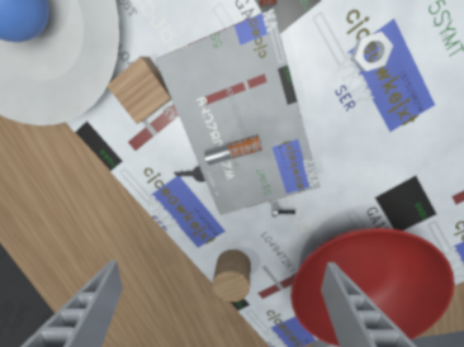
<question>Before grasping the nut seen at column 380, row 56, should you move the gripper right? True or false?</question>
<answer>true</answer>
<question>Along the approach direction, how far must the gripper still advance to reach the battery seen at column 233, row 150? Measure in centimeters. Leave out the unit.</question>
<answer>13.8</answer>
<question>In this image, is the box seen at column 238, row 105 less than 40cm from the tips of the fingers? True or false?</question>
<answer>true</answer>
